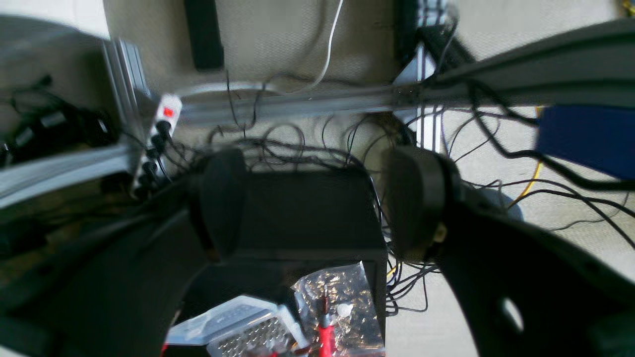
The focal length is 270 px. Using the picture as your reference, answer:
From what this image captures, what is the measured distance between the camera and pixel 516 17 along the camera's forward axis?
312 millimetres
